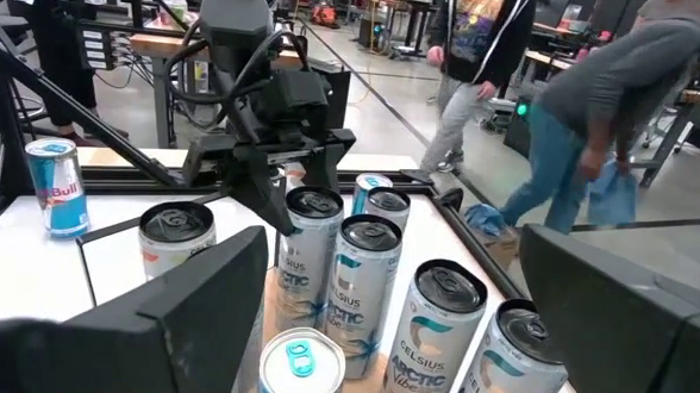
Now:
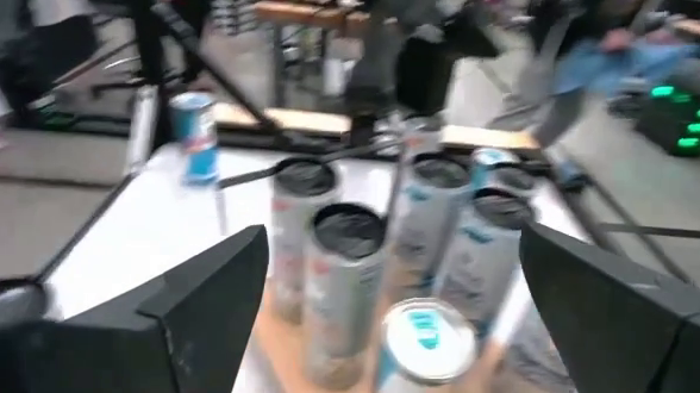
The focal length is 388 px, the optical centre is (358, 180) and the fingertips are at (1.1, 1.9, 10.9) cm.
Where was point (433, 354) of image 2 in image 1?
[307, 381]
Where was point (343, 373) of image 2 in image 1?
out of view
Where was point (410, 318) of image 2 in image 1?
[285, 350]
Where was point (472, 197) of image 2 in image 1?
[341, 225]
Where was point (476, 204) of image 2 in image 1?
[347, 231]
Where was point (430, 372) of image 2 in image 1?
out of view
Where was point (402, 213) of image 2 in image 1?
[283, 248]
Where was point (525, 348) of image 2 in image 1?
[399, 359]
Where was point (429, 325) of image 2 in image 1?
[303, 354]
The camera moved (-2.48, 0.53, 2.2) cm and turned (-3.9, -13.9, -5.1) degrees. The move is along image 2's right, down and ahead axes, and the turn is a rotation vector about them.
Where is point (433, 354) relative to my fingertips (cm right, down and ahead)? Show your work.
Match in image 1: (307, 381)
Lens distortion: small
Corrected for the turn = (307, 381) rotated by (3.9, 13.9, 5.1) degrees = (386, 346)
Parallax in x = 386 - 433 = -47 px
Pixels from centre = 386 - 358 = 28 px
Depth = (focal length * move right - pixels from centre * move ahead) / parallax = (388 * (-2.48) - 28 * 2.2) / (-47) = (-962.24 - 61.6) / (-47) = -1023.84 / (-47) = 21.8 cm
Right of the camera = (x - centre x) * depth / focal length = (433 - 358) * 21.8 / 388 = 4.2 cm
Down from the camera = (y - centre y) * depth / focal length = (354 - 180) * 21.8 / 388 = 9.8 cm
From the fingertips = (right, down, depth) - fingertips = (4.2, 9.8, 21.8) - (1.1, 1.9, 10.9) = (3.1, 7.9, 10.9) cm
Between the fingers? no
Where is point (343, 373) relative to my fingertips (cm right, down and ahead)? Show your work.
Match in image 1: out of view, so can't triangulate
Estimated depth: about 30.6 cm
Right of the camera = (x - centre x) * depth / focal length = (343 - 358) * 30.6 / 388 = -1.2 cm
Down from the camera = (y - centre y) * depth / focal length = (373 - 180) * 30.6 / 388 = 15.2 cm
From the fingertips = (right, down, depth) - fingertips = (-1.2, 15.2, 30.6) - (1.1, 1.9, 10.9) = (-2.3, 13.3, 19.7) cm
Between the fingers? no
